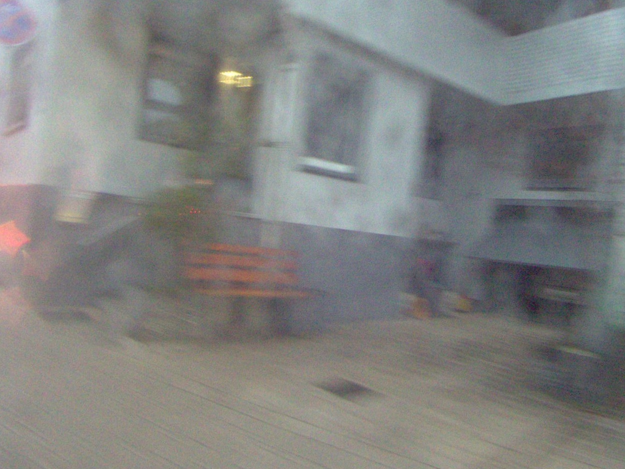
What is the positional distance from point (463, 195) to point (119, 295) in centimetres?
699

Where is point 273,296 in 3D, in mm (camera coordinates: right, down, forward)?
(-452, 706, 5899)

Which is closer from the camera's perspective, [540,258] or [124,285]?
[124,285]

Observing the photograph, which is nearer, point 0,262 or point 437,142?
point 0,262

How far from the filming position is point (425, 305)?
8.04m

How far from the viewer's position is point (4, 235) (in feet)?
24.5

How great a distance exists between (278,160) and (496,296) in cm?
630

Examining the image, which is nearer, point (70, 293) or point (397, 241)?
point (70, 293)

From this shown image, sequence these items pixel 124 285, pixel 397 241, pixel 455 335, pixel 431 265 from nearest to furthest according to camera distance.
1. pixel 124 285
2. pixel 455 335
3. pixel 397 241
4. pixel 431 265

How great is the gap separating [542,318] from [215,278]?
6.93m

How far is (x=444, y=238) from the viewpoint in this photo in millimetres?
10407

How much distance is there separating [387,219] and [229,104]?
2.92 meters

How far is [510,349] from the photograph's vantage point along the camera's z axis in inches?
261

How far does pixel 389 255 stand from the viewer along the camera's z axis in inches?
300

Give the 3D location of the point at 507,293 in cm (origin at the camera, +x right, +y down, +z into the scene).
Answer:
(442, 127, 1086)

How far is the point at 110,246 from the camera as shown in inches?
264

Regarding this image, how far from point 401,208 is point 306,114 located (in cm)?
220

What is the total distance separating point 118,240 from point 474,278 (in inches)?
266

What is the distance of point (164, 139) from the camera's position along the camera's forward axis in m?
7.06

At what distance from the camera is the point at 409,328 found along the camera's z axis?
7.56 metres

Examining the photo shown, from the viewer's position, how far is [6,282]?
7009 mm

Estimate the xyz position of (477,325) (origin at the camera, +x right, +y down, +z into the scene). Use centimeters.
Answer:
(279, 147, 814)

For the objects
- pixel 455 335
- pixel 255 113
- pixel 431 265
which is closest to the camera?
pixel 255 113
